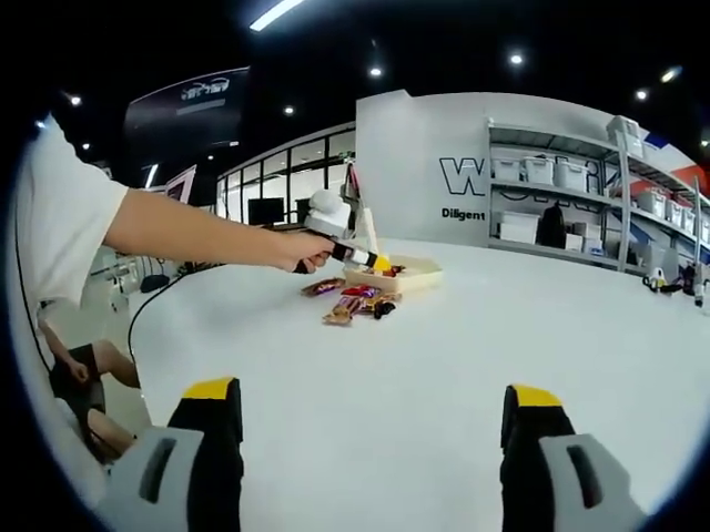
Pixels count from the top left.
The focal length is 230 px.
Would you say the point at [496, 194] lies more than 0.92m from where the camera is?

yes

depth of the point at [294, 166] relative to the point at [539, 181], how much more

about 2.39m

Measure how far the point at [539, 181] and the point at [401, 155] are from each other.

about 1.62m

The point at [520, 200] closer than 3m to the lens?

yes

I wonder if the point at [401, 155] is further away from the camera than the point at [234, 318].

yes

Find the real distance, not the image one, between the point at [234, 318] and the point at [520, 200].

about 2.71m

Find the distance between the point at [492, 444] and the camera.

about 0.11m

